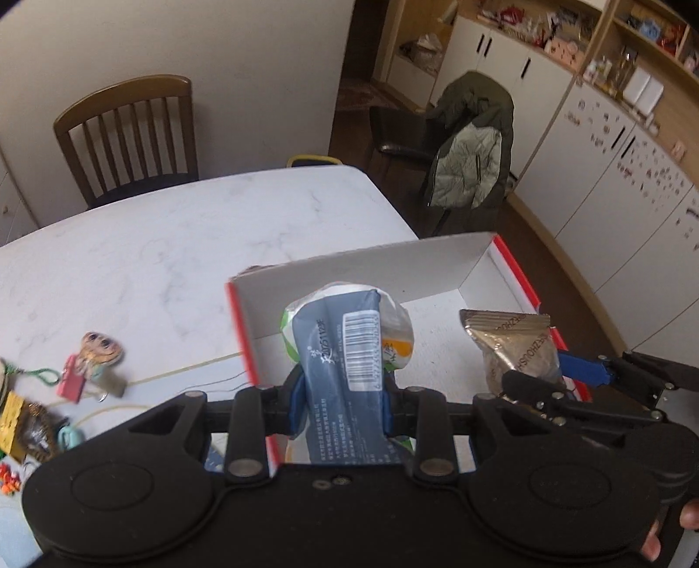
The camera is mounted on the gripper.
> Give an estimate of the distance between the white marble-pattern table at (175,245) and pixel (198,210).
A) 10 centimetres B) 7 centimetres
B
> For this image, determine the depth of the grey-blue packet at (345,350).
A) 7 centimetres B) 4 centimetres C) 2 centimetres D) 13 centimetres
D
> Tell me which of the white box at (350,271) and the white marble-pattern table at (175,245) sits nearer to the lens.
A) the white marble-pattern table B) the white box
B
> Please give distance of the grey-blue packet at (345,350) from the keychain at (94,367).
A) 26 centimetres B) 48 centimetres
A
> am i right that pixel (465,397) is further from camera than pixel (112,420)
A) Yes B) No
A
> What depth would a depth sensor at the camera report for the keychain at (94,367)?
A) 23 centimetres B) 41 centimetres C) 72 centimetres
A
> Pixel (99,114): less than 140 centimetres from camera?
A) No B) Yes
B
